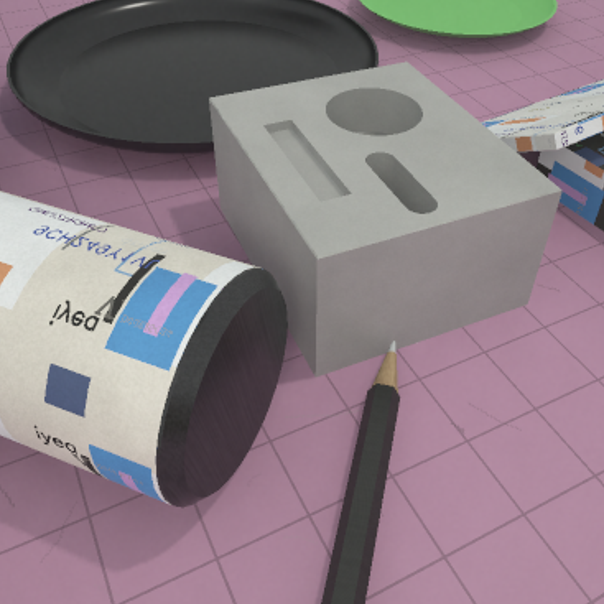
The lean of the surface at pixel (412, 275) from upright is 0 deg.
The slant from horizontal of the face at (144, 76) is 0 deg.
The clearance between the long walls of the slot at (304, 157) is 1 centimetre.
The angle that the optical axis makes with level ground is 44 deg.
